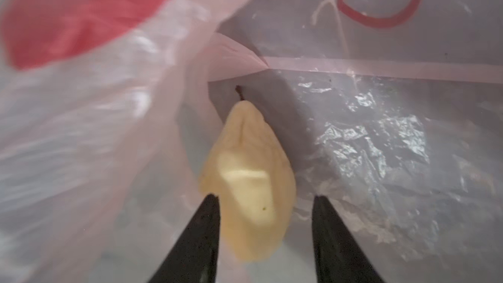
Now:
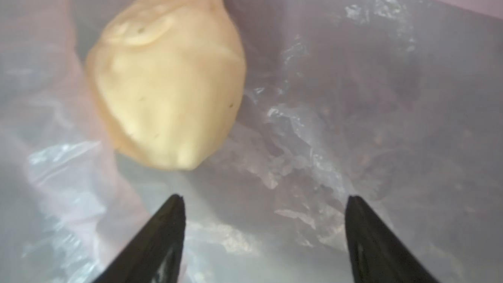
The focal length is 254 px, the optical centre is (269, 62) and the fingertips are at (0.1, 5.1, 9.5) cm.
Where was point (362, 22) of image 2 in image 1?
[370, 104]
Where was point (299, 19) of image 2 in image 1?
[325, 111]
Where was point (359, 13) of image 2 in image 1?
[366, 98]
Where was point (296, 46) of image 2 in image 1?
[328, 131]
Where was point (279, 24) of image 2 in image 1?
[312, 117]
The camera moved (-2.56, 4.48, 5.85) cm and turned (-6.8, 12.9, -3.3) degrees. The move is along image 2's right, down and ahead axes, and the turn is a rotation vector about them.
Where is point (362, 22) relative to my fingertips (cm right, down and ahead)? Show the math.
Match in image 1: (370, 104)
Lens distortion: small, but non-square pixels can throw off triangulation
Depth ≈ 12.7 cm
Right of the camera = (x − centre x) × depth / focal length = (362 − 269) × 12.7 / 254 = 4.6 cm
Down from the camera = (y − centre y) × depth / focal length = (22 − 62) × 12.7 / 254 = -2.0 cm
From the fingertips = (right, down, depth) − fingertips = (4.6, -2.0, 12.7) − (0.1, 5.1, 9.5) = (4.5, -7.1, 3.2) cm
Would the fingertips close on that exact spot? no
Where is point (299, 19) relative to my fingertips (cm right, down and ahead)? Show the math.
Match in image 1: (325, 111)
Lens distortion: small, but non-square pixels can throw off triangulation
Depth ≈ 13.4 cm
Right of the camera ≈ 1.6 cm
Down from the camera ≈ -2.1 cm
From the fingertips = (right, down, depth) − fingertips = (1.6, -2.1, 13.4) − (0.1, 5.1, 9.5) = (1.5, -7.2, 3.9) cm
Would the fingertips close on that exact spot? no
